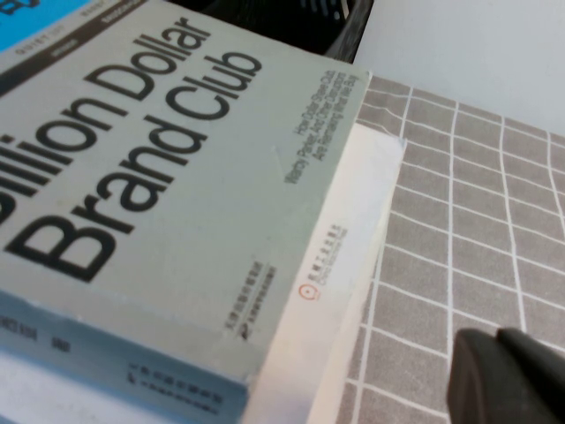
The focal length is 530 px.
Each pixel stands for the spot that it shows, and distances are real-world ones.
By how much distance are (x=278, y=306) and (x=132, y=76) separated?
11.1 cm

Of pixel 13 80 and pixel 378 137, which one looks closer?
pixel 13 80

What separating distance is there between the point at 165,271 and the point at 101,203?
29 mm

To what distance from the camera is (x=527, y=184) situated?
470 millimetres

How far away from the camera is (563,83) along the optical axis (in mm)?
522

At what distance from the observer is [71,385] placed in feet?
0.426

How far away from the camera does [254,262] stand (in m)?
0.141

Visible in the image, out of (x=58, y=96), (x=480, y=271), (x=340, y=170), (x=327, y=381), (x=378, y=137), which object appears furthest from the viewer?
(x=480, y=271)

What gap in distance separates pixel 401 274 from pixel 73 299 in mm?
257

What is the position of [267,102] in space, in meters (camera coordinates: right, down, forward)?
(-0.005, -0.047, 0.203)

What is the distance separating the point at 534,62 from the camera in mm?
517

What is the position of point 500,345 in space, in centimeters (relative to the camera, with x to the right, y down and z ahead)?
(4.3, 2.4, 10.5)

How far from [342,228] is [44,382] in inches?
4.31

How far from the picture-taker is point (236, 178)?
6.51 inches

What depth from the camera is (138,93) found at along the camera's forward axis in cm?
18.8

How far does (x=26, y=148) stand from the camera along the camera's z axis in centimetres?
15.5

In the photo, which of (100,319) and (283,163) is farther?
(283,163)
